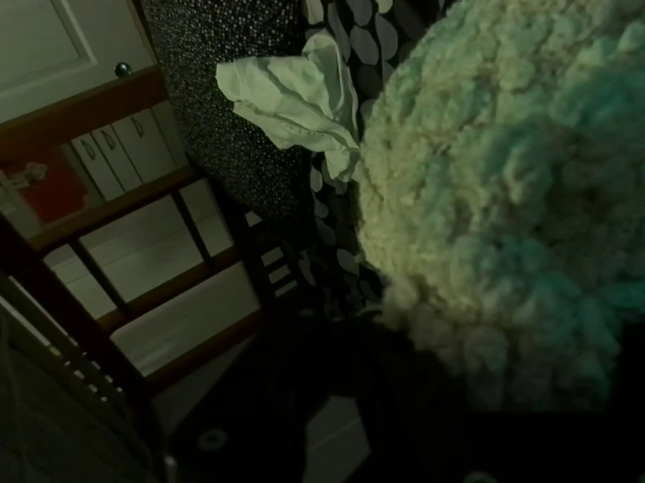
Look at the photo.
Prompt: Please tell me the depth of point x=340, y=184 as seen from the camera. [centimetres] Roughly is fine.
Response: approximately 97 cm

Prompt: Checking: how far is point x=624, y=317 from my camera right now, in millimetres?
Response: approximately 110 mm

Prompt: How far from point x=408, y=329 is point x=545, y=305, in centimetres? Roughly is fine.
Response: approximately 3 cm

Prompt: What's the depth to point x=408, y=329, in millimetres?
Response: approximately 117 mm

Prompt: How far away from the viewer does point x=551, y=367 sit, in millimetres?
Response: approximately 99 mm

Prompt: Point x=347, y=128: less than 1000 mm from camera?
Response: yes

